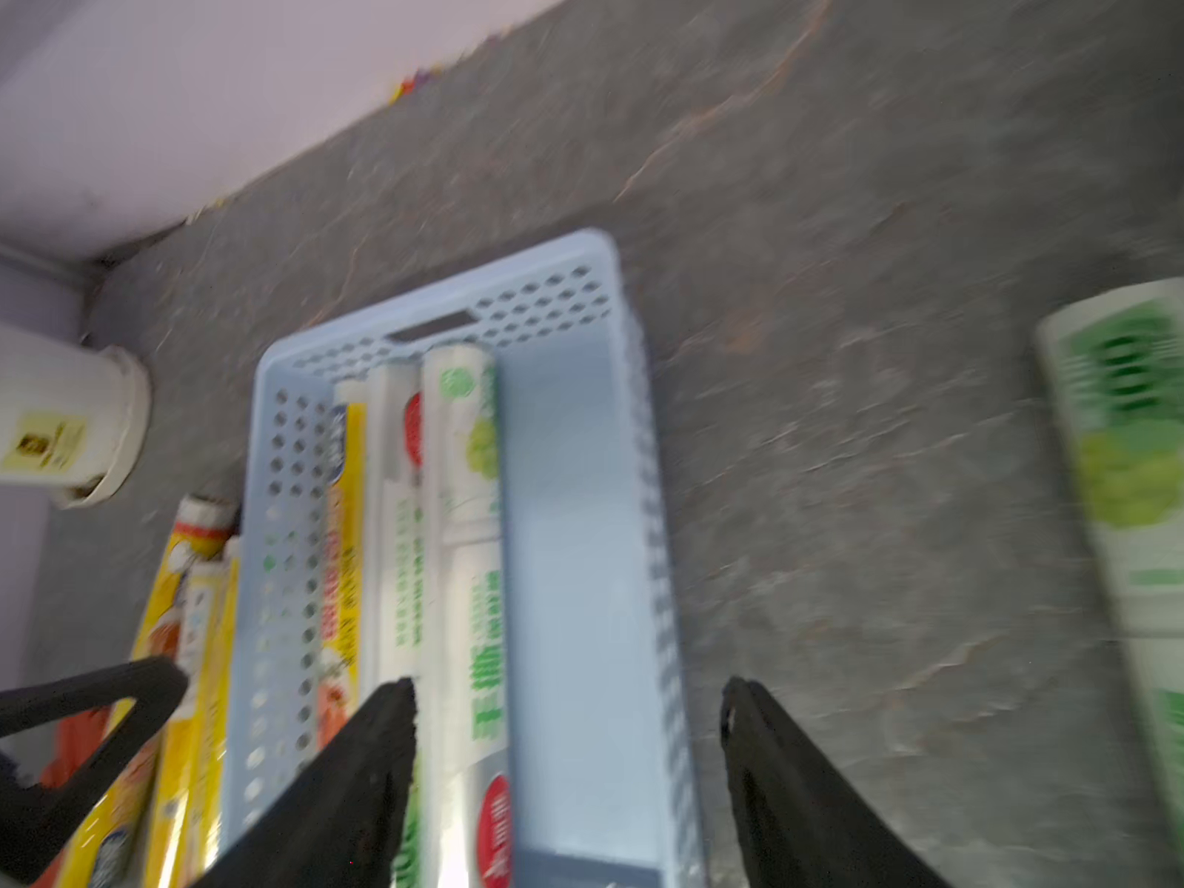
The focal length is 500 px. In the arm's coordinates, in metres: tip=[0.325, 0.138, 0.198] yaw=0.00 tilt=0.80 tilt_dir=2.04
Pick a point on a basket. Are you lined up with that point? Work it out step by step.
Basket: pixel (602, 769)
Going straight down, the gripper lands at: (713, 619)
Offset right in the image ≈ -0.062 m
Offset up in the image ≈ -0.076 m
Image right, in the arm's axes = (cos(yaw), sin(yaw)) = (cos(0.00), sin(0.00)) = (1.000, 0.000)
Image up, in the arm's axes = (-sin(yaw), cos(yaw)) = (0.000, 1.000)
Move = offset right × image right + offset up × image up = -0.062 × (1.000, 0.000) + (-0.076) × (0.000, 1.000) = (-0.062, -0.076) m
Target = tip + move = (0.325, 0.138) + (-0.062, -0.076) = (0.263, 0.062) m
Length of the move = √((-0.062)² + (-0.076)²) = 0.098 m
Lined up (within 0.02 m)? 0.098 ≥ 0.02, so no
